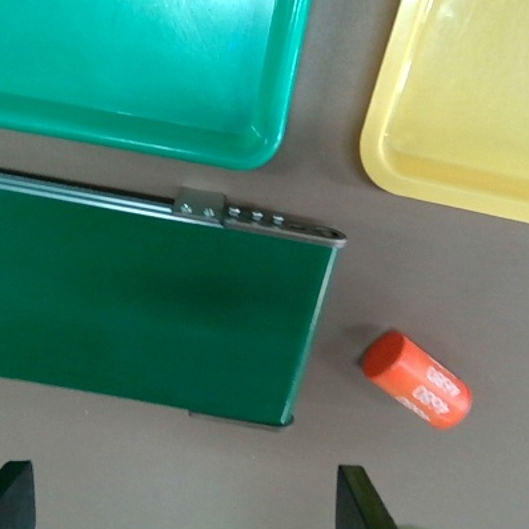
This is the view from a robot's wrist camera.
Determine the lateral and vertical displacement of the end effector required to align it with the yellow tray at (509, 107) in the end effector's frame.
Translate 210mm to the right and 163mm up.
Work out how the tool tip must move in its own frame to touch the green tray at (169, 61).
I'd say 25mm to the left, 193mm up and 214mm forward.
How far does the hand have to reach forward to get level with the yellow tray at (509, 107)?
The yellow tray at (509, 107) is 208mm ahead.
